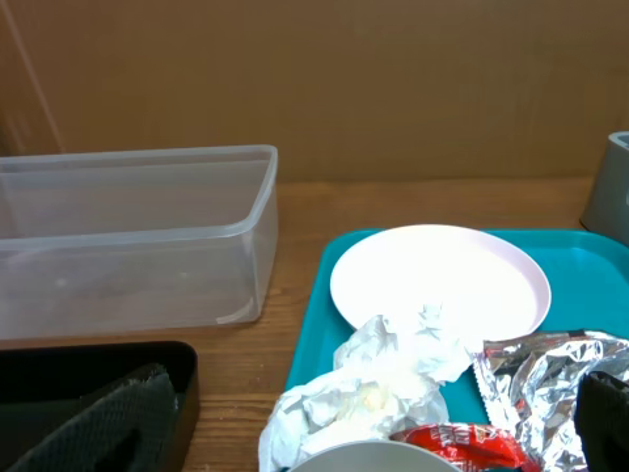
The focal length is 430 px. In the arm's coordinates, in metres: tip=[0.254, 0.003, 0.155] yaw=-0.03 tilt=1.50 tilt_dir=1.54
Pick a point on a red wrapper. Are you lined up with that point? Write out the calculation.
Red wrapper: at (477, 446)
Going straight down, the gripper lands: below the picture
Gap right in the picture ≈ 0.057 m
Gap up in the picture ≈ 0.081 m
Picture right, in the arm's axes = (cos(yaw), sin(yaw)) = (cos(-0.03), sin(-0.03)) = (1.000, -0.030)
Picture up, in the arm's axes = (-sin(yaw), cos(yaw)) = (0.030, 1.000)
Move = gap right × picture right + gap up × picture up = 0.057 × (1.000, -0.030) + 0.081 × (0.030, 1.000) = (0.059, 0.079) m
New position = tip + move = (0.254, 0.003) + (0.059, 0.079) = (0.313, 0.082) m
Distance to move = √(0.059² + 0.079²) = 0.099 m
Lined up (within 0.02 m)? 0.099 ≥ 0.02, so no
